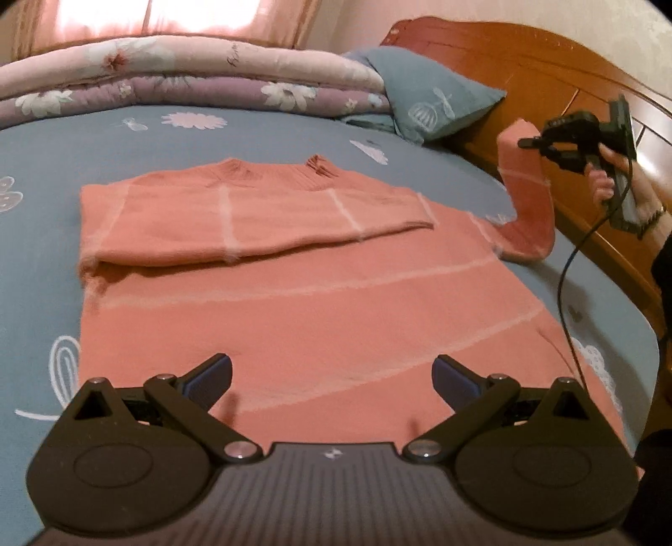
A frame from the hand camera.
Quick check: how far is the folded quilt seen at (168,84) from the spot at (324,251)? ~71.1 centimeters
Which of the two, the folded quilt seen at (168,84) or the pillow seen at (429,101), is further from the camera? the pillow
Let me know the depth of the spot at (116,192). ~25.8 centimeters
